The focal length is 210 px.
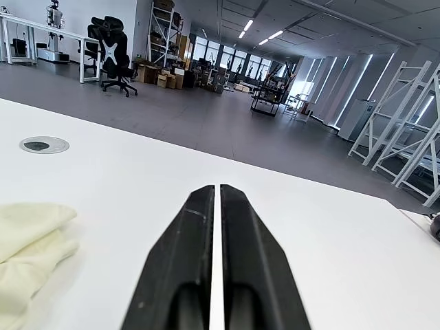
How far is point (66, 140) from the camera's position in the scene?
1.119ft

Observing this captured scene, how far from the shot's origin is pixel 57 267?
0.166 meters

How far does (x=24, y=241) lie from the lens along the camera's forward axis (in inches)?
6.72

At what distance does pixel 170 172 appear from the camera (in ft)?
1.134

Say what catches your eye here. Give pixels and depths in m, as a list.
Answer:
- shirt (27,241): 0.172 m

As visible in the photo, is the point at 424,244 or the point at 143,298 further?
the point at 424,244

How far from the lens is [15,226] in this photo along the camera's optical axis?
0.178m

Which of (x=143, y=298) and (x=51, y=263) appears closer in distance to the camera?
(x=143, y=298)

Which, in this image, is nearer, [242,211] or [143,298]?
[143,298]

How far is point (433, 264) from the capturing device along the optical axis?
1.062ft

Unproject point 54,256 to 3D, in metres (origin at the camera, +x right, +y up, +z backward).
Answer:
(-0.134, -0.065, -0.169)

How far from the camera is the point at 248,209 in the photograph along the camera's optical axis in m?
0.071

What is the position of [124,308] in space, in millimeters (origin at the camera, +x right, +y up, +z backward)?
(-71, -99, -157)

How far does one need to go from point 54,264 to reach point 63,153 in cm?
20.5

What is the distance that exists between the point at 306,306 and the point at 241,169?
28.1 cm

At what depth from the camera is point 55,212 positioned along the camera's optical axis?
203 millimetres

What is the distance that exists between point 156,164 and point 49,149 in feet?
0.500

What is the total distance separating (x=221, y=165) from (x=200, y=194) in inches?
13.83
